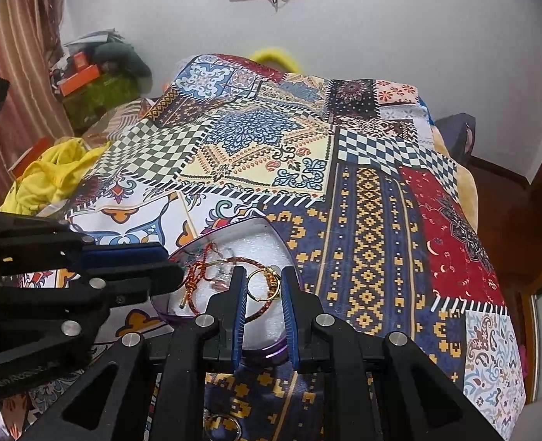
Of the spot at pixel <93, 368> and the spot at pixel <84, 54>, the one sitting further away is the spot at pixel <84, 54>.
Of the spot at pixel <421, 130> and the spot at pixel <268, 317>, nearest the camera position is the spot at pixel <268, 317>.
The spot at pixel <166, 104> is at a depth of 46cm.
Of the spot at pixel <112, 289> and the spot at pixel <253, 194>, the lower depth value goes to the spot at pixel <112, 289>.
